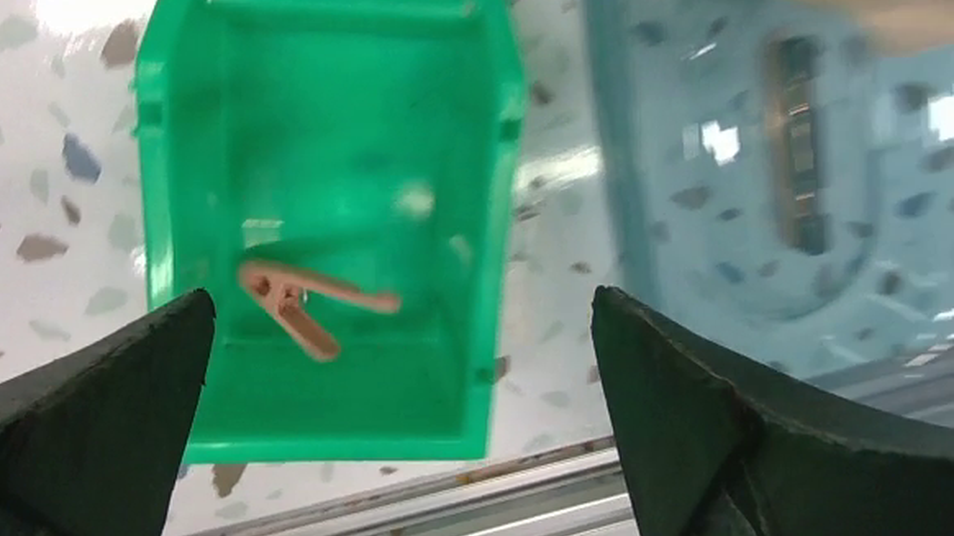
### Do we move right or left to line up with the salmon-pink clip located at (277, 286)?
left

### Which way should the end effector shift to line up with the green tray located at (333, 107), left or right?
left

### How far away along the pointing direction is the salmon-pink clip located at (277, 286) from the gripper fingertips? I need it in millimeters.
about 72 mm

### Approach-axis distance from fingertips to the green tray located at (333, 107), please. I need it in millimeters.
about 133 mm

